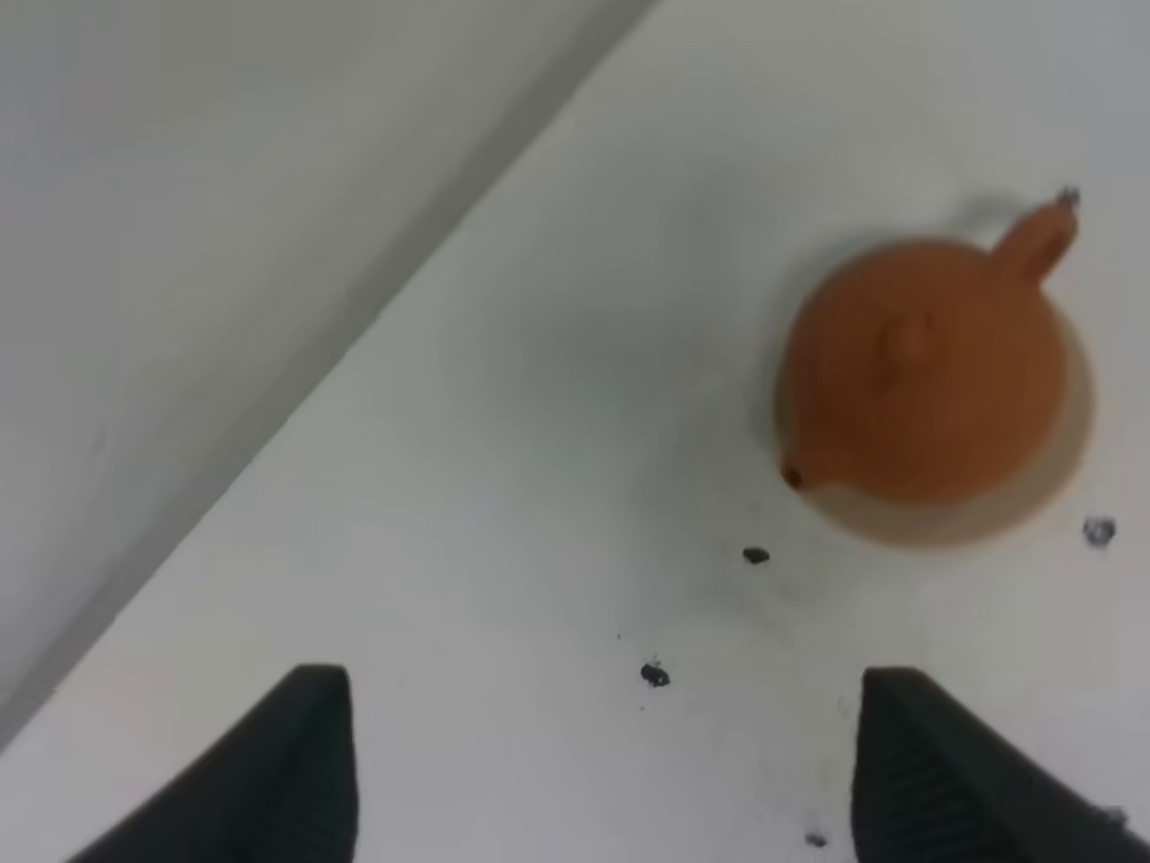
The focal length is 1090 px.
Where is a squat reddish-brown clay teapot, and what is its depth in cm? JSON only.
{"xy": [924, 373], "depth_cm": 33.0}
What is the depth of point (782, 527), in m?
0.408
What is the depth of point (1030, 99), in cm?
41.3
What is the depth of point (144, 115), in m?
0.406
